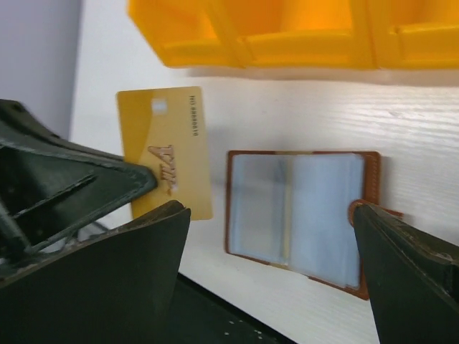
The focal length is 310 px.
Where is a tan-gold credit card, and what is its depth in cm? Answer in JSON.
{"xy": [164, 139], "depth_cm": 19.5}
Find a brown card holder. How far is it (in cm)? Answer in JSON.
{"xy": [371, 178], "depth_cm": 22.2}
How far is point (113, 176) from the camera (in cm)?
19.2
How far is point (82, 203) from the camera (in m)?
0.192
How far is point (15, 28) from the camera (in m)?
0.516
